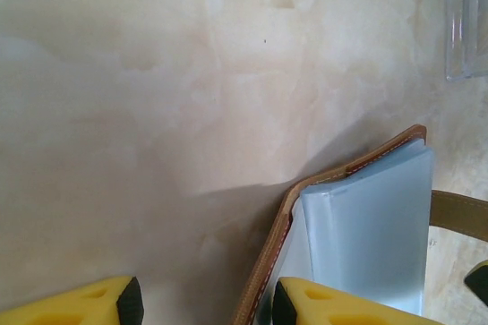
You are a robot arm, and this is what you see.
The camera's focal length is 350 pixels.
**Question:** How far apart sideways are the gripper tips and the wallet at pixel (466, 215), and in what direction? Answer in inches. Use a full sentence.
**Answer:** The side-to-side move that centers the gripper on the wallet at pixel (466, 215) is 4.8 in right.

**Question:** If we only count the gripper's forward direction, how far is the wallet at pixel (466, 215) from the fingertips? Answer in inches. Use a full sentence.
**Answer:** Projected onto the approach axis, the distance from the fingertips to the wallet at pixel (466, 215) comes to 2.7 in.

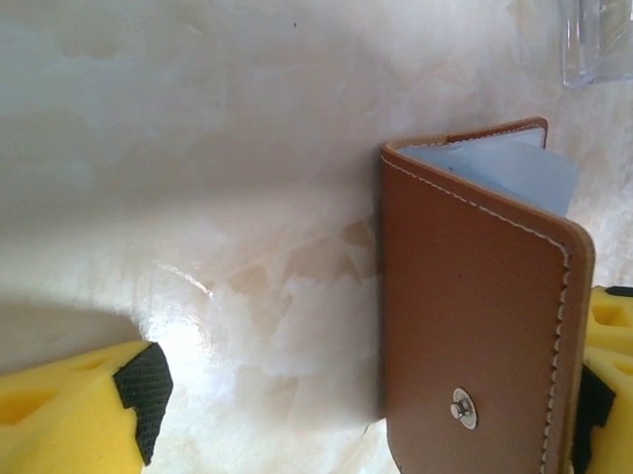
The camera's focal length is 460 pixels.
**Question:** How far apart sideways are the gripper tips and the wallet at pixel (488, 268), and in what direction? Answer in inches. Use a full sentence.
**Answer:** The side-to-side move that centers the gripper on the wallet at pixel (488, 268) is 1.0 in right.

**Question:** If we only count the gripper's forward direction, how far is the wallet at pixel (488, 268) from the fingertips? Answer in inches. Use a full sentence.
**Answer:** Projected onto the approach axis, the distance from the fingertips to the wallet at pixel (488, 268) comes to 0.3 in.

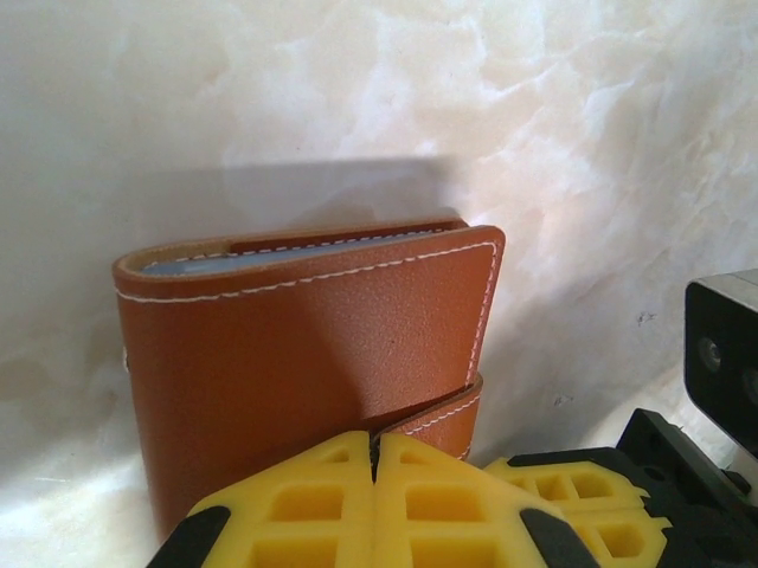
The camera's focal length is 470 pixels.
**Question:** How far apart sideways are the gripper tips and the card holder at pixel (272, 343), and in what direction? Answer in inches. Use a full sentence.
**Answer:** The side-to-side move that centers the gripper on the card holder at pixel (272, 343) is 0.7 in left.

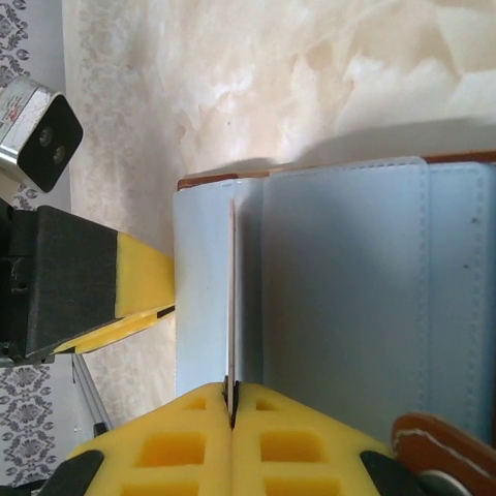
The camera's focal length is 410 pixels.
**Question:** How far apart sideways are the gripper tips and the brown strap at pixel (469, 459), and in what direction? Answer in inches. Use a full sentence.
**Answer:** The side-to-side move that centers the gripper on the brown strap at pixel (469, 459) is 1.3 in right.

